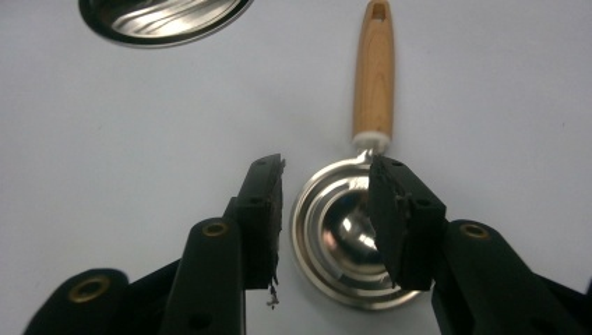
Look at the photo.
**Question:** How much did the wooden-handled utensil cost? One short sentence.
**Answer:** I can't tell its price from the photo.

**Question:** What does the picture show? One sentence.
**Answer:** A black gripper is over a round metal utensil with a wooden handle on a pale surface, with part of a shiny metal object at the top left.

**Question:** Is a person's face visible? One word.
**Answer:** No

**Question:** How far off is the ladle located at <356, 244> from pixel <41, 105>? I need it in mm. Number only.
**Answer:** 221

